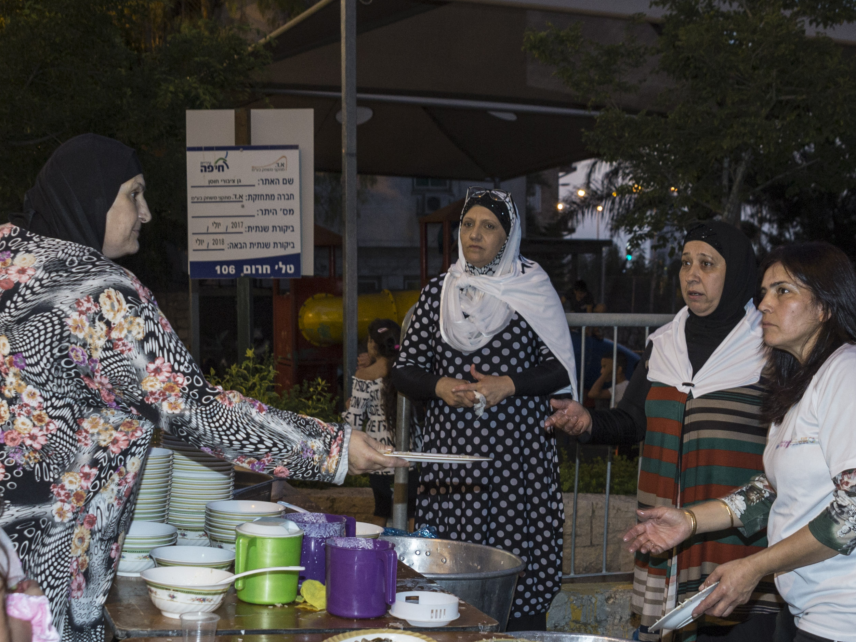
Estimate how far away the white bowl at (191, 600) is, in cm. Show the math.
Edges: (146, 587), (225, 593)
Real size ≈ 19.0 cm
Apparent size = √((225 − 146)² + (593 − 587)²) = 79 px
Focal length ≈ 1060 px
Depth = focal length × real size ÷ apparent size = 1060 × 19.0 ÷ 79 = 254.9 cm
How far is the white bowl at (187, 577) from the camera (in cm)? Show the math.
Edges: (141, 577), (232, 577)
Real size ≈ 22.7 cm
Apparent size = 232 − 141 = 91 px
Depth = focal length × real size ÷ apparent size = 1060 × 22.7 ÷ 91 = 264.4 cm
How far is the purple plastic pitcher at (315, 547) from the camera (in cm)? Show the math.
Edges: (286, 518), (355, 518)
Real size ≈ 17.9 cm
Apparent size = 355 − 286 = 69 px
Depth = focal length × real size ÷ apparent size = 1060 × 17.9 ÷ 69 = 275.0 cm
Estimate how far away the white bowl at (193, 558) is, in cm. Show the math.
Edges: (151, 554), (235, 557)
Real size ≈ 22.8 cm
Apparent size = √((235 − 151)² + (557 − 554)²) = 84 px
Depth = focal length × real size ÷ apparent size = 1060 × 22.8 ÷ 84 = 287.7 cm
